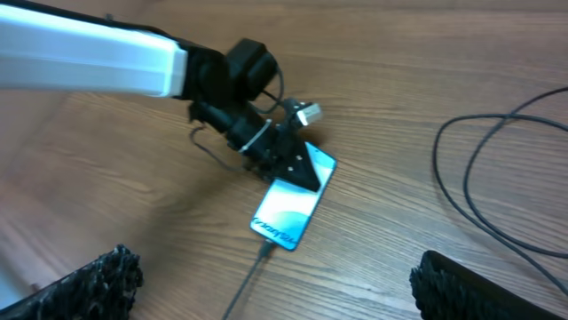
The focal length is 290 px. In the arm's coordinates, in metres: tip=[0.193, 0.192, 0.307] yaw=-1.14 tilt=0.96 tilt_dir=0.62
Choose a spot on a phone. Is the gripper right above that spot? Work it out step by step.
Phone: at (282, 216)
Where the gripper would land: (347, 304)
Offset right in the picture ≈ -0.084 m
Offset up in the picture ≈ 0.119 m
Picture right, in the arm's axes = (cos(yaw), sin(yaw)) = (cos(-1.14), sin(-1.14)) = (0.418, -0.909)
Picture up, in the arm's axes = (-sin(yaw), cos(yaw)) = (0.909, 0.418)
Move = offset right × picture right + offset up × picture up = -0.084 × (0.418, -0.909) + 0.119 × (0.909, 0.418) = (0.073, 0.126) m
Goal = tip + move = (0.193, 0.192) + (0.073, 0.126) = (0.266, 0.318) m
Length of the move = √(0.073² + 0.126²) = 0.146 m
Lined up (within 0.02 m)? 0.146 ≥ 0.02, so no
